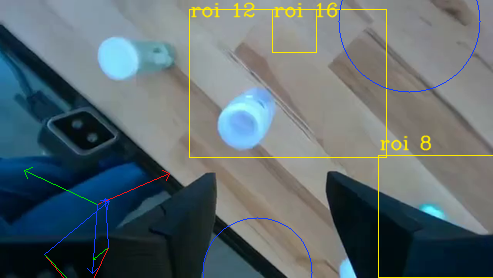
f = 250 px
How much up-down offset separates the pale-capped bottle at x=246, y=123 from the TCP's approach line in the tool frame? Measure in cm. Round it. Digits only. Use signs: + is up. 1
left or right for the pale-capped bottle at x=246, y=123 left
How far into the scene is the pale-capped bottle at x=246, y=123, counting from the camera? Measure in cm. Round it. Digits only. 16
